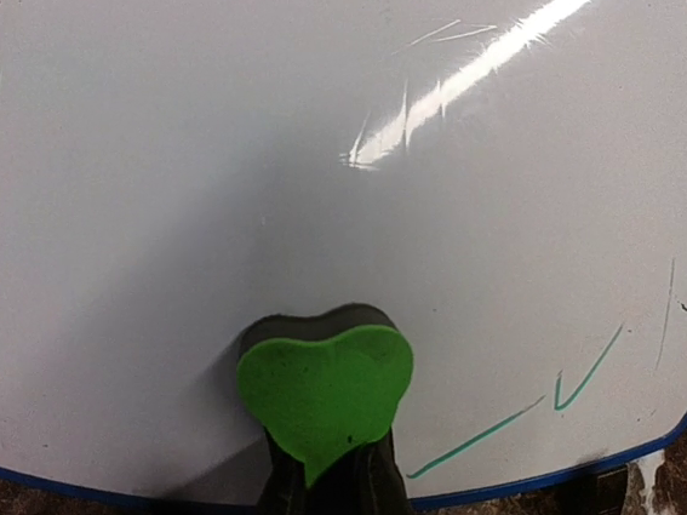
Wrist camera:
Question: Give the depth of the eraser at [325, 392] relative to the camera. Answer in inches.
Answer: 3.4 in.

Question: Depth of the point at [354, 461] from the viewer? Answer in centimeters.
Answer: 8.4 cm.

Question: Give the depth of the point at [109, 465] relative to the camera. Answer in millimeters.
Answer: 109 mm.

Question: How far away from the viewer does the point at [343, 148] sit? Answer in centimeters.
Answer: 9.8 cm.

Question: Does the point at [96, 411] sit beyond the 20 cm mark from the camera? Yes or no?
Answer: No.

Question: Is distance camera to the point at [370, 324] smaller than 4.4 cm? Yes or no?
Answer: No.

